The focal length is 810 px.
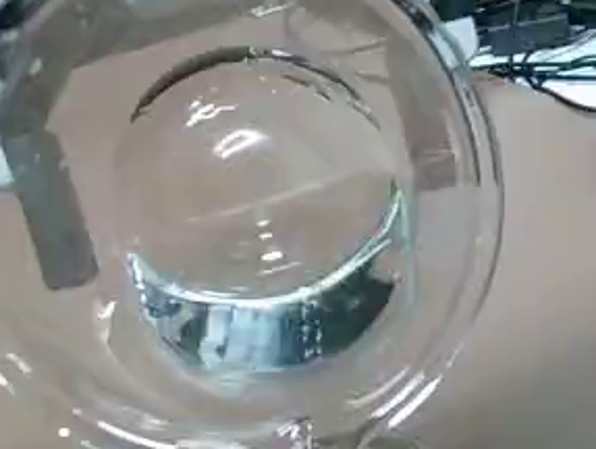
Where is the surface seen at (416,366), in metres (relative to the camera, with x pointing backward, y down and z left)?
(-0.181, 0.033, -0.027)

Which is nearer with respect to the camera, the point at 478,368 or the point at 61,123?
the point at 61,123

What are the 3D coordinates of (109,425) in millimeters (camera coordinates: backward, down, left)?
(-183, 45, 42)

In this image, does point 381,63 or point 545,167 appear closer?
point 381,63

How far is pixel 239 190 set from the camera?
18.9cm

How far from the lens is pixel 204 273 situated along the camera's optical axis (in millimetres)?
187

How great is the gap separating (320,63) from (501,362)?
10.20 inches

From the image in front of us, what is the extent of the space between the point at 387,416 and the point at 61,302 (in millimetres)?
77

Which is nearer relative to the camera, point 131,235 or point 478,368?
point 131,235

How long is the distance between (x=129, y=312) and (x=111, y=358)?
0.036 ft

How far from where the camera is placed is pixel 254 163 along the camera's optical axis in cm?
18.8

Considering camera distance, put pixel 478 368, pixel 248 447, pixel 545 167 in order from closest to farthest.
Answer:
pixel 248 447
pixel 478 368
pixel 545 167

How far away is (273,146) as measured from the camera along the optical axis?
0.617 ft

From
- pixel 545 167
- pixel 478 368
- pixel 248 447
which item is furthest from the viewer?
pixel 545 167

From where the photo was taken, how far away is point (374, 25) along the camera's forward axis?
0.175 metres

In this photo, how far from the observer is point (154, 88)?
0.187m

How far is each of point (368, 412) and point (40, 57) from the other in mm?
104

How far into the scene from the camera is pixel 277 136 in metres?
0.188

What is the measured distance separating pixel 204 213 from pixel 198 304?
2.1 cm

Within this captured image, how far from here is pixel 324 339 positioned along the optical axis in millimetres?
181

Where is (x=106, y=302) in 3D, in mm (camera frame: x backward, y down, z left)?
(-188, 18, 43)

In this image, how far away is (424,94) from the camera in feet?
0.579

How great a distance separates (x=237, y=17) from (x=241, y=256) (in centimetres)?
5.2
